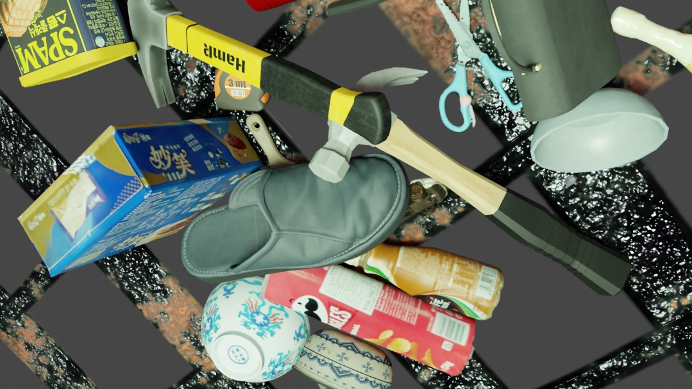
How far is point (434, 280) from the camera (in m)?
0.601
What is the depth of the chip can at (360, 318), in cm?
66.0
